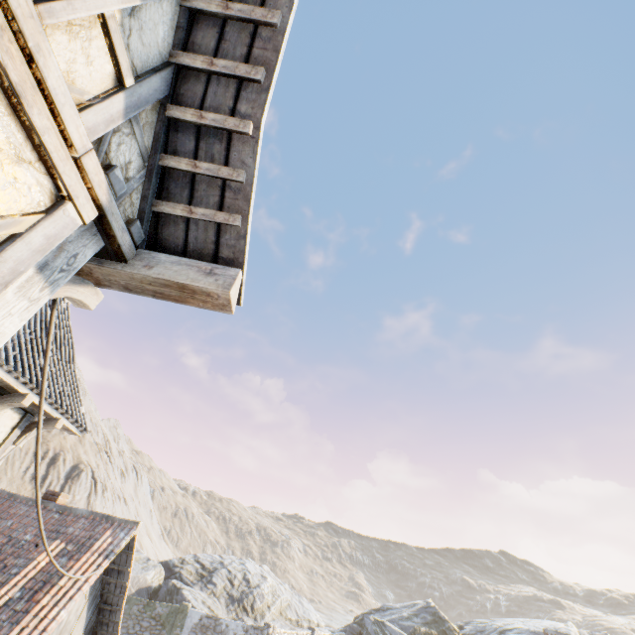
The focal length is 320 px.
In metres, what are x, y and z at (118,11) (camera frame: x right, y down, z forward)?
(-1.16, -1.79, 1.86)

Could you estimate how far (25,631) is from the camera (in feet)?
20.5

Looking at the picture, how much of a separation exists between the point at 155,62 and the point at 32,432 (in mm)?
5857

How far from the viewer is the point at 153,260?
2.34 meters

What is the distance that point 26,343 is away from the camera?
17.4ft

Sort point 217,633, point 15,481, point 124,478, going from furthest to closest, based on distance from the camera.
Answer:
point 124,478, point 15,481, point 217,633

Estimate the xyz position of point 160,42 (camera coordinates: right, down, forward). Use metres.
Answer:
(-1.12, -1.95, 2.25)

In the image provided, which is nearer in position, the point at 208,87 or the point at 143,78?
the point at 143,78

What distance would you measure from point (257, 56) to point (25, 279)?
2206 mm

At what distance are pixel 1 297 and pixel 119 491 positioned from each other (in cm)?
7429

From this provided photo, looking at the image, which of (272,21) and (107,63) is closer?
(107,63)

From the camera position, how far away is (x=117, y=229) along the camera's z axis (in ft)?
6.97

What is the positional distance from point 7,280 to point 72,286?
745 millimetres

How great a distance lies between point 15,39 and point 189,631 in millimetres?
30404

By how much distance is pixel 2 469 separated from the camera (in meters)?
40.7

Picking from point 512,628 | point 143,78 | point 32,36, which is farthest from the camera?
point 512,628

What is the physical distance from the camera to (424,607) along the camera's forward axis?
31.4 meters

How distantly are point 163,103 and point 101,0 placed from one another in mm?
711

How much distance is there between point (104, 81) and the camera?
1.86 metres

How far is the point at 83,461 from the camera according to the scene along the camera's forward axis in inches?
2035

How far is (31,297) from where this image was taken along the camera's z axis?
173cm

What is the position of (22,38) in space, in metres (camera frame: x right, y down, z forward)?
(-1.24, -1.18, 1.34)
